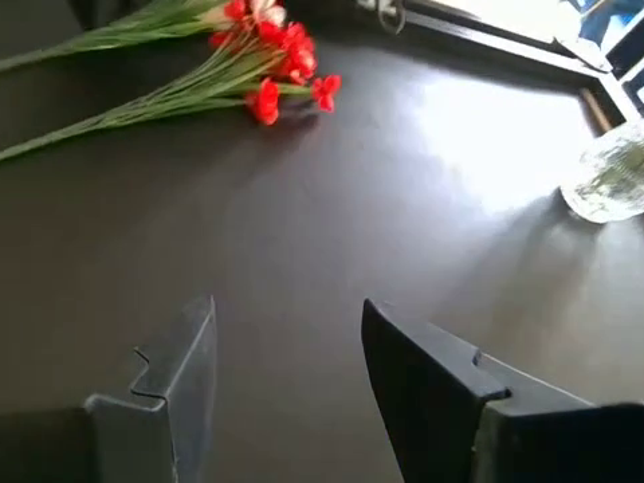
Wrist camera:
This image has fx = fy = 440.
How far should the hand move laterally to line up with the vase at pixel column 627, row 173 in millimeters? Digits only. Count left as positive. -293
If the hand keeps moving straight where it points, how far until the fingertips are level with the vase at pixel column 627, row 173 in millimeters? Digits only. 265
